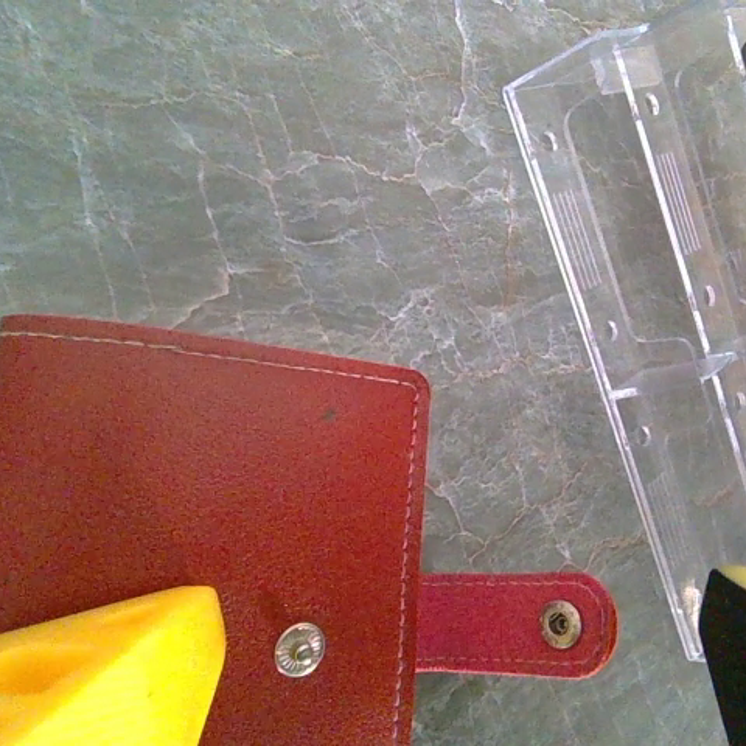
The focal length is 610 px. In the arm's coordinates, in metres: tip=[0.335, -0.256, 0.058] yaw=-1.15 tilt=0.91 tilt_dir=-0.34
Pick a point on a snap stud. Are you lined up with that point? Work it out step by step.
Snap stud: at (296, 650)
Where the gripper would land if it went straight down: (374, 580)
Offset right in the image ≈ -0.014 m
Offset up in the image ≈ -0.009 m
Image right, in the arm's axes = (cos(yaw), sin(yaw)) = (cos(-1.15), sin(-1.15)) = (0.408, -0.913)
Image up, in the arm's axes = (-sin(yaw), cos(yaw)) = (0.913, 0.408)
Move = offset right × image right + offset up × image up = -0.014 × (0.408, -0.913) + (-0.009) × (0.913, 0.408) = (-0.014, 0.009) m
Goal = tip + move = (0.335, -0.256) + (-0.014, 0.009) = (0.321, -0.247) m
Distance to move = √((-0.014)² + 0.009²) = 0.017 m
Lined up (within 0.02 m)? 0.017 < 0.02, so yes
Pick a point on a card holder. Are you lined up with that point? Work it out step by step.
Card holder: at (196, 482)
Where the gripper would land if it went straight down: (374, 580)
Offset right in the image ≈ -0.032 m
Offset up in the image ≈ 0.019 m
Image right, in the arm's axes = (cos(yaw), sin(yaw)) = (cos(-1.15), sin(-1.15)) = (0.408, -0.913)
Image up, in the arm's axes = (-sin(yaw), cos(yaw)) = (0.913, 0.408)
Move = offset right × image right + offset up × image up = -0.032 × (0.408, -0.913) + 0.019 × (0.913, 0.408) = (0.004, 0.037) m
Goal = tip + move = (0.335, -0.256) + (0.004, 0.037) = (0.339, -0.219) m
Distance to move = √(0.004² + 0.037²) = 0.037 m
Lined up (within 0.02 m)? 0.037 ≥ 0.02, so no
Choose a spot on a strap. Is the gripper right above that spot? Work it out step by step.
Strap: at (507, 622)
Where the gripper would land if it went straight down: (374, 580)
Offset right in the image ≈ 0.024 m
Offset up in the image ≈ -0.008 m
Image right, in the arm's axes = (cos(yaw), sin(yaw)) = (cos(-1.15), sin(-1.15)) = (0.408, -0.913)
Image up, in the arm's axes = (-sin(yaw), cos(yaw)) = (0.913, 0.408)
Move = offset right × image right + offset up × image up = 0.024 × (0.408, -0.913) + (-0.008) × (0.913, 0.408) = (0.002, -0.025) m
Goal = tip + move = (0.335, -0.256) + (0.002, -0.025) = (0.337, -0.281) m
Distance to move = √(0.002² + (-0.025)²) = 0.025 m
Lined up (within 0.02 m)? 0.025 ≥ 0.02, so no
